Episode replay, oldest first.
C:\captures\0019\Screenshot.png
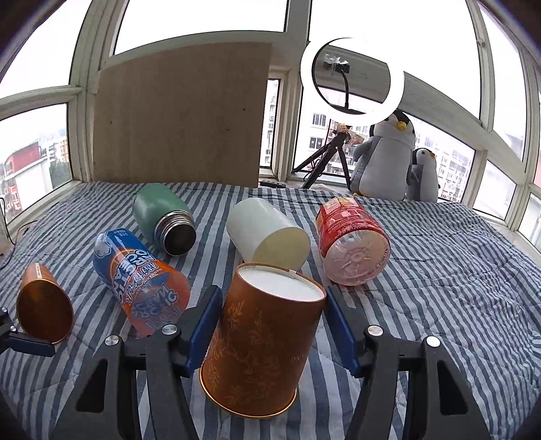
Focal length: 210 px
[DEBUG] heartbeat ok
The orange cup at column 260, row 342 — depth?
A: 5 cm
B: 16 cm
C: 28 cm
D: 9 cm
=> D
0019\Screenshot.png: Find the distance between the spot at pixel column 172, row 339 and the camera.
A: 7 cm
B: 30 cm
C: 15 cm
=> A
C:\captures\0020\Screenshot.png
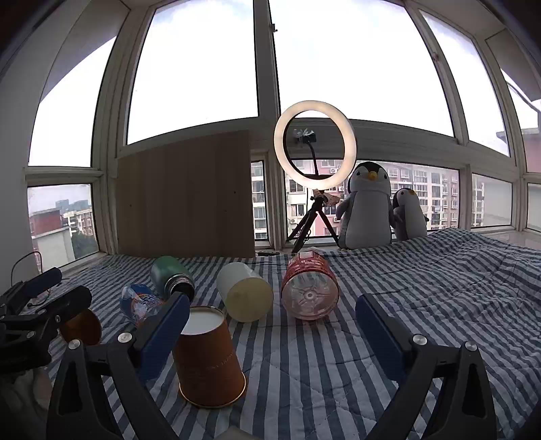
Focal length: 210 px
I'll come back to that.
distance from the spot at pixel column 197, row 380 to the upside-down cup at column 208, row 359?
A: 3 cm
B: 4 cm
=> A
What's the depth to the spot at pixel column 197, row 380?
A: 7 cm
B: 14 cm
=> B
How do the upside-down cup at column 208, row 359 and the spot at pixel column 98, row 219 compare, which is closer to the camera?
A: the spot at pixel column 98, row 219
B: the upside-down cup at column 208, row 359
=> B
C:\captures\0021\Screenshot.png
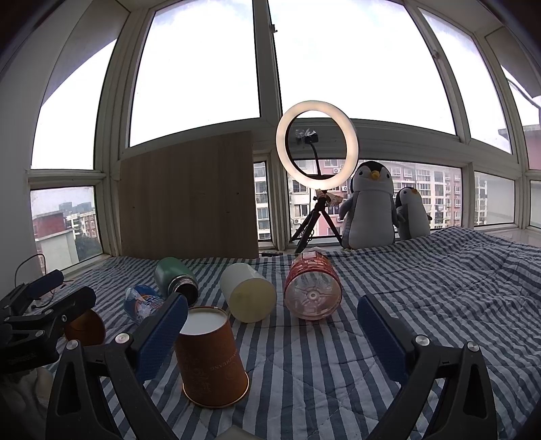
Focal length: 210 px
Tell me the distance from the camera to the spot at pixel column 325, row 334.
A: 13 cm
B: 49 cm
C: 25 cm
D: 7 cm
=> C
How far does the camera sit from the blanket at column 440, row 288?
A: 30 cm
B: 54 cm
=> A
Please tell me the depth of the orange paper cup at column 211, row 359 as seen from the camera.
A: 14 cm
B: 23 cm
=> A
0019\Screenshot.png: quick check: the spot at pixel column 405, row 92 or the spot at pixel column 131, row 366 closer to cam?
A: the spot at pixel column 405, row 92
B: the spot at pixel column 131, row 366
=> B
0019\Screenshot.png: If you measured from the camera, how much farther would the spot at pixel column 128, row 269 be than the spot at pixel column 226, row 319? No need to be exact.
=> 4 cm
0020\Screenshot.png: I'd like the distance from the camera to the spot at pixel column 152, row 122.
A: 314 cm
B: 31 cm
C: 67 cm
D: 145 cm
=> C
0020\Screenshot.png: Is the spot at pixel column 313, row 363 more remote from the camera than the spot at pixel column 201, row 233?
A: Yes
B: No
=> B
